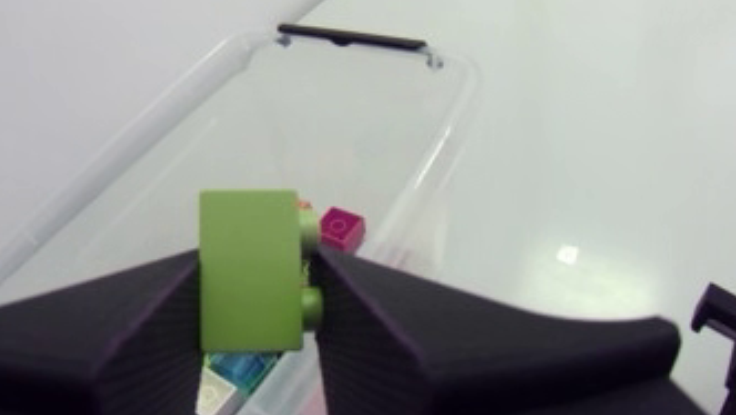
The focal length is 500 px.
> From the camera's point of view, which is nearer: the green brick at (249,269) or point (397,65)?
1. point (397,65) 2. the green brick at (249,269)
2. the green brick at (249,269)
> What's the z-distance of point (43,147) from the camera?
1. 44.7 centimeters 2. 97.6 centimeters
1. 44.7 centimeters
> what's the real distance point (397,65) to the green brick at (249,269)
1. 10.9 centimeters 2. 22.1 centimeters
2. 22.1 centimeters
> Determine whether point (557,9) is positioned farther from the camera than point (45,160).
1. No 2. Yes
2. Yes
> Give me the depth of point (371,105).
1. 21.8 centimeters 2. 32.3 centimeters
2. 32.3 centimeters
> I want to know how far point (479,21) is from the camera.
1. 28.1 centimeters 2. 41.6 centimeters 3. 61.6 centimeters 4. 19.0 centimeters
3. 61.6 centimeters
